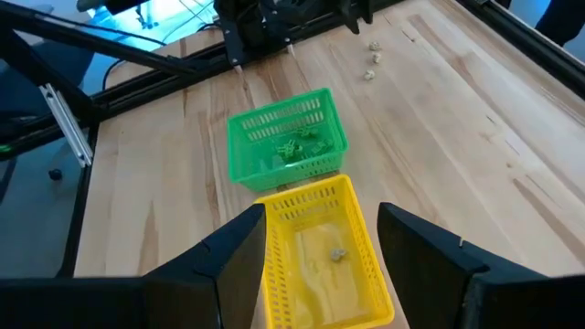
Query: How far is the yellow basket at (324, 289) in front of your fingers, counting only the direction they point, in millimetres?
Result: 160 mm
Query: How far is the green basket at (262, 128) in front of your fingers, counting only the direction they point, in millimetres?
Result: 338 mm
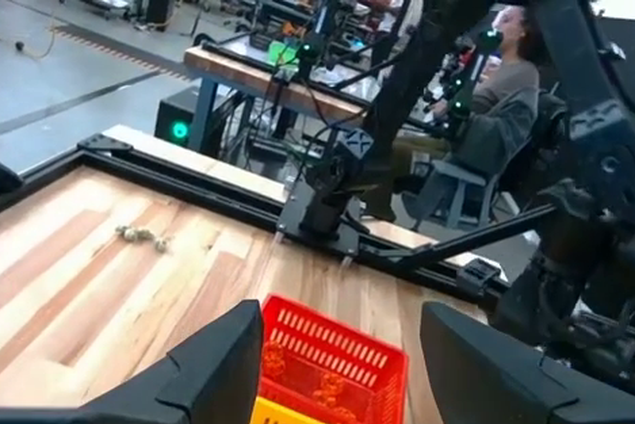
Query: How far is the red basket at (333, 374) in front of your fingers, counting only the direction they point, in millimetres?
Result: 283 mm
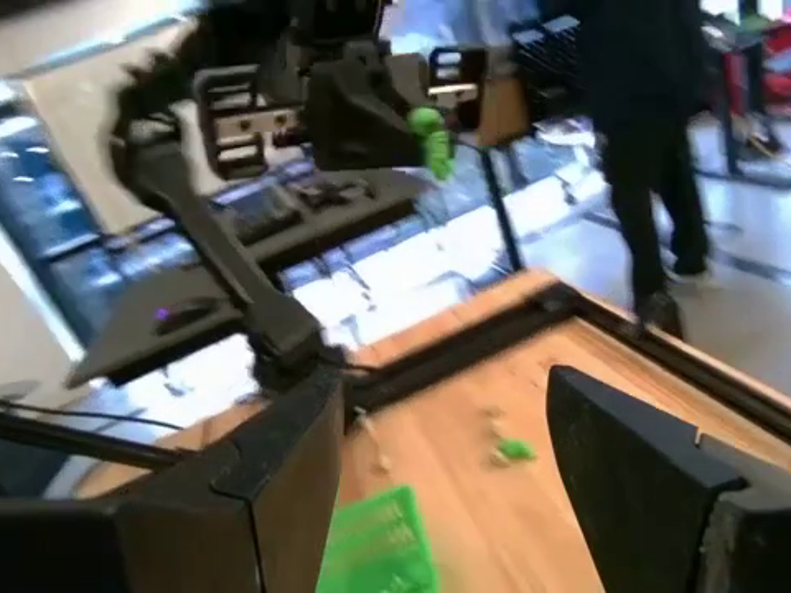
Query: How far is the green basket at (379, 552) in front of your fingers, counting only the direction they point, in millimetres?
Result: 260 mm
